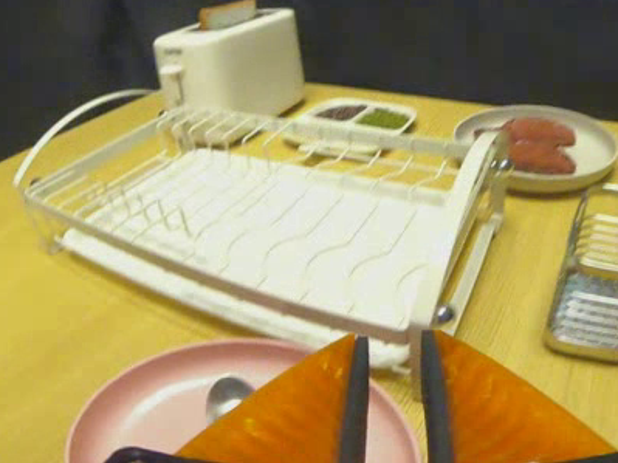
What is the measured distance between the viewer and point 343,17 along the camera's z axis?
790 mm

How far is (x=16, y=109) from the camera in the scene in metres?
0.921

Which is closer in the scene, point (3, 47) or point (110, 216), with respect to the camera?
point (110, 216)

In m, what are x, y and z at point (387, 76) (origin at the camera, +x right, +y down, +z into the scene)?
(0.130, -0.299, 0.813)

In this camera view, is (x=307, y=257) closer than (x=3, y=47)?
Yes

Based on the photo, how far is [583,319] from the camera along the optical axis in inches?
11.67

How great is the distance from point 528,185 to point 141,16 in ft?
3.041

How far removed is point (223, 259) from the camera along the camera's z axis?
45.0cm

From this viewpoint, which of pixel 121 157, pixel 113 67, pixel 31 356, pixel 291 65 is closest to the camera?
pixel 31 356

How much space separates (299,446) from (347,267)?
327 millimetres

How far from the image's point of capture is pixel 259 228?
0.486 m

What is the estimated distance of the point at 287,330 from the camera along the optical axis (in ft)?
1.186

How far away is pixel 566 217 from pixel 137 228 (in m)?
0.433

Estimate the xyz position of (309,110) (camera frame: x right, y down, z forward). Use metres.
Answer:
(-0.003, -0.217, 0.781)

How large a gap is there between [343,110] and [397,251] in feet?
1.240

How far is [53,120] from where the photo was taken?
3.287ft

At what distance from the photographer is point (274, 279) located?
16.57 inches

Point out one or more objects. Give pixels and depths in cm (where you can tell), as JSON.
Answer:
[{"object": "pink plate", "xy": [163, 429], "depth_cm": 28.9}, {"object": "wire basket", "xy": [617, 271]}, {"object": "small two-part dish", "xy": [360, 113]}, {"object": "white toaster", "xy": [230, 59], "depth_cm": 61.4}, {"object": "spoon", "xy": [226, 395]}, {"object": "white dish rack", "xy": [271, 219], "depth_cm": 49.9}]
